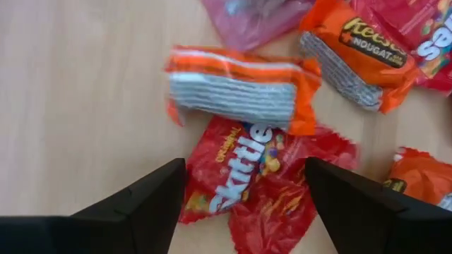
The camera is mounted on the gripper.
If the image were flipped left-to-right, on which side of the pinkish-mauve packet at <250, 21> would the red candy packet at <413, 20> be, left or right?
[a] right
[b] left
b

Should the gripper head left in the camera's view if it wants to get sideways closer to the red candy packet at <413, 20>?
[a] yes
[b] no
b

